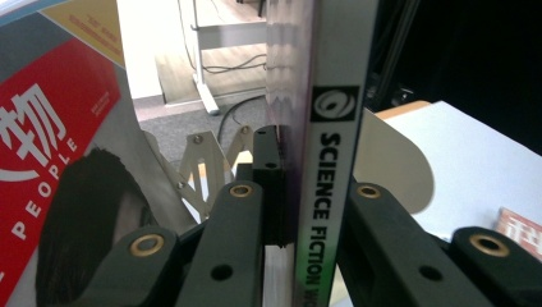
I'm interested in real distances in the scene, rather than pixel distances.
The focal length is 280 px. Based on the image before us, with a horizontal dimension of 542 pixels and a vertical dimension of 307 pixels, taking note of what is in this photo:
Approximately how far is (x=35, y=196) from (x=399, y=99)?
1.97m

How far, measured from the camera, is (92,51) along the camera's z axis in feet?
0.50

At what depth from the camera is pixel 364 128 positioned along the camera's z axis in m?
0.28

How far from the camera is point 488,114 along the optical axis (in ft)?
4.25

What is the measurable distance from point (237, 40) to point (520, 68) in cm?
151.1

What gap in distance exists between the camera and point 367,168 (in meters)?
0.29

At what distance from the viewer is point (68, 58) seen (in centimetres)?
13.5

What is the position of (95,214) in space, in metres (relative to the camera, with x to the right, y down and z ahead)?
(-0.093, 0.032, 0.146)

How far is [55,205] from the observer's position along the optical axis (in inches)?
4.74

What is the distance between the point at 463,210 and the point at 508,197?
9.0 cm

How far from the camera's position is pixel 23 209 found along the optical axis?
0.344ft

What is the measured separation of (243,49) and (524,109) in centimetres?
203.8

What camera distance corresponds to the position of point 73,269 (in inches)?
4.83

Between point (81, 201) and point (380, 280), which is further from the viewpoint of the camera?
point (81, 201)

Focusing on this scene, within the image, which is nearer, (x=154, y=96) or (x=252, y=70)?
(x=154, y=96)

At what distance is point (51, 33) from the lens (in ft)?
0.41

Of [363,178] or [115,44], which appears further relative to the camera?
[363,178]

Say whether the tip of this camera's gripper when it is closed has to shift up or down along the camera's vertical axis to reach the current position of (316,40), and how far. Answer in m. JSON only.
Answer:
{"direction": "up", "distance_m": 0.020}

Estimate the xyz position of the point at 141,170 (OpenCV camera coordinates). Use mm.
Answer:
(-99, 13, 211)

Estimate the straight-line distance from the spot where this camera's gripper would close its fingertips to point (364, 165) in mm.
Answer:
203

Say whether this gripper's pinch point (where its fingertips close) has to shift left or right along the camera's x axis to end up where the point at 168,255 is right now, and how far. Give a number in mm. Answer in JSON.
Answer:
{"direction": "left", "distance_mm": 31}

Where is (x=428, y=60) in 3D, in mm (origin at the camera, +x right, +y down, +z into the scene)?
(855, -500, 1487)

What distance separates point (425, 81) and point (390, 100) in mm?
241

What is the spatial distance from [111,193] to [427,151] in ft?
1.65

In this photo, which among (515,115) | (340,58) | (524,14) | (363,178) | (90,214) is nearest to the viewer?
(340,58)

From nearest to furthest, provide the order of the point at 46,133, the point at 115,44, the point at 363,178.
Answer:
the point at 46,133 → the point at 115,44 → the point at 363,178

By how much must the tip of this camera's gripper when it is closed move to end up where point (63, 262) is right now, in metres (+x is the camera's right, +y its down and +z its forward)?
(-0.099, 0.045, 0.006)
